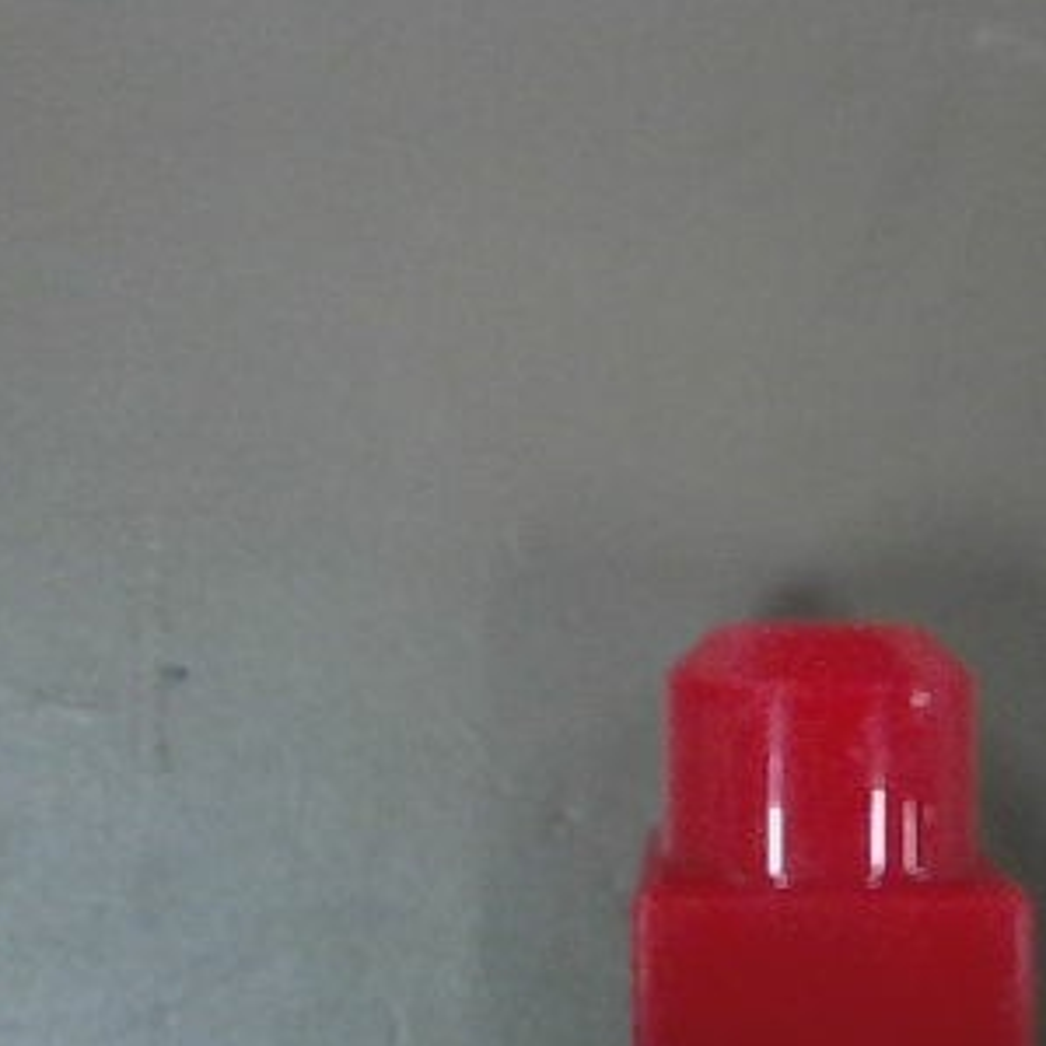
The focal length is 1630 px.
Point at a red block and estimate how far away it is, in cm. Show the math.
Position in the image: (830, 946)
Opposite edges: (638, 1002), (1030, 1002)
Size in pixels = 1030 - 638 = 392 px
Real size ≈ 3.1 cm
Depth = focal length * real size / size in pixels = 1630 * 3.1 / 392 = 12.9 cm
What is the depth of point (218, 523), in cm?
16.0
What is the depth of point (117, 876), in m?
0.162
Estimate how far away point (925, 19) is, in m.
0.154
